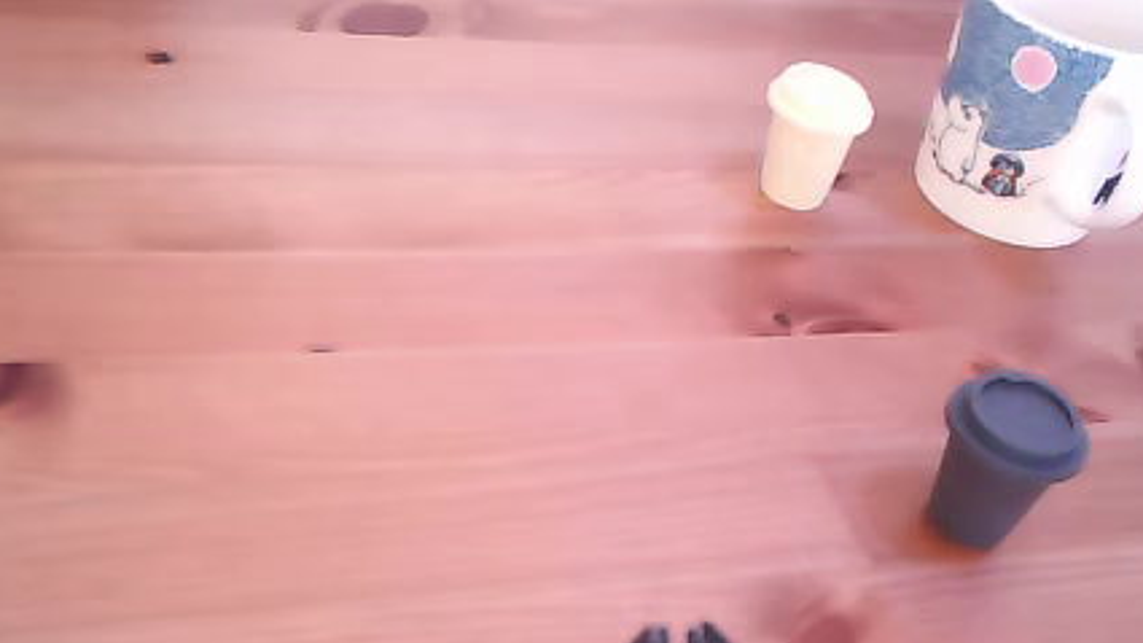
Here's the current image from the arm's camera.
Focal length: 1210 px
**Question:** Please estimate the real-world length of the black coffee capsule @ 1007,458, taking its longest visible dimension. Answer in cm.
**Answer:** 5 cm.

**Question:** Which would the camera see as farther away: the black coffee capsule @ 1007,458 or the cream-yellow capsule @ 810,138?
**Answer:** The cream-yellow capsule.

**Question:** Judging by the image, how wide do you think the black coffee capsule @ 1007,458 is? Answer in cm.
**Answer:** 3 cm.

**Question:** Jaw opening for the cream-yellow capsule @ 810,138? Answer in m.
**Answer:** 0.03 m.

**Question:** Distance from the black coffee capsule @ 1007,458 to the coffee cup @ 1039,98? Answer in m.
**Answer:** 0.17 m.

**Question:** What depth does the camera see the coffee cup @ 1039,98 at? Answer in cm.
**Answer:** 41 cm.

